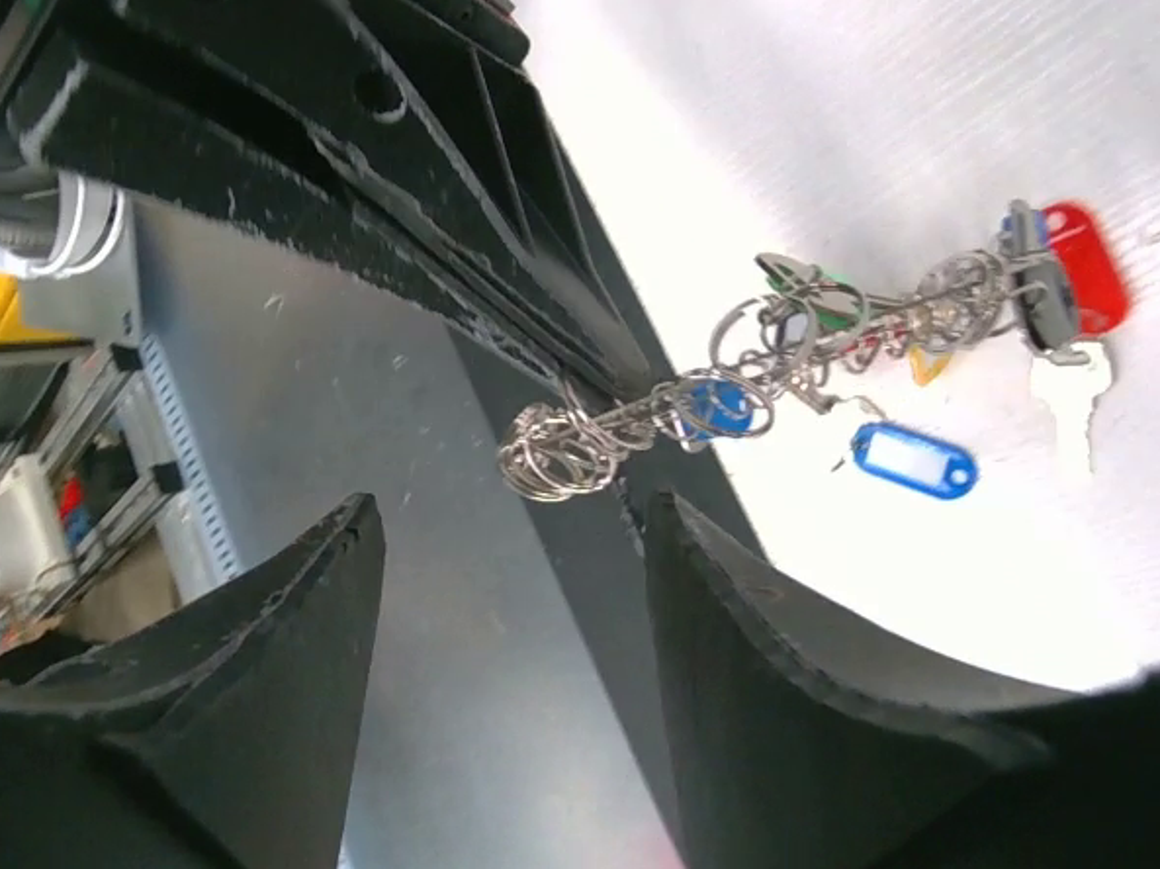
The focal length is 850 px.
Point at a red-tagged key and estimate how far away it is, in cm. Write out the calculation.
Pixel: (1074, 231)
Edges: (1063, 202), (1111, 330)
Size in pixels = √((1111 − 1063)² + (330 − 202)²) = 137 px
Actual size ≈ 4.8 cm
Depth = focal length × actual size ÷ size in pixels = 850 × 4.8 ÷ 137 = 29.8 cm
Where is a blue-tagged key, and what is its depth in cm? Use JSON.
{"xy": [900, 457], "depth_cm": 34.4}
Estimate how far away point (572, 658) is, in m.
0.475
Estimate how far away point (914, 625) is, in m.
0.350
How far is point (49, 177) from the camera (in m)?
0.783
